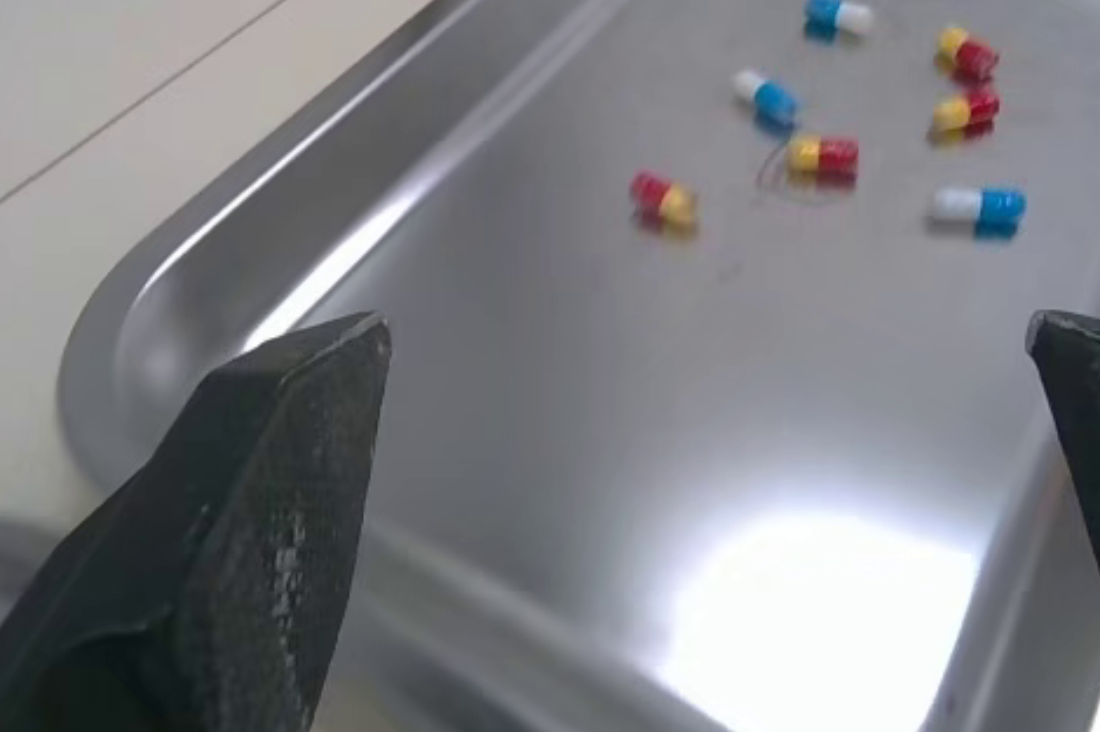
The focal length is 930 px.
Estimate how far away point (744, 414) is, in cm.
18.8
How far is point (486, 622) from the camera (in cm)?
15.7
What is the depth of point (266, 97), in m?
0.267
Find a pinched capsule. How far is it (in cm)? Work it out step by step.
Position in the image: (662, 200)
Endpoints: (632, 191), (694, 212)
Apparent span = √((694 − 632)² + (212 − 191)²) = 65 px
True span ≈ 1.6 cm
Depth = focal length × true span / apparent span = 930 × 1.6 / 65 = 22.9 cm
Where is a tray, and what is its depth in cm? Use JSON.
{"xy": [730, 545], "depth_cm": 16.9}
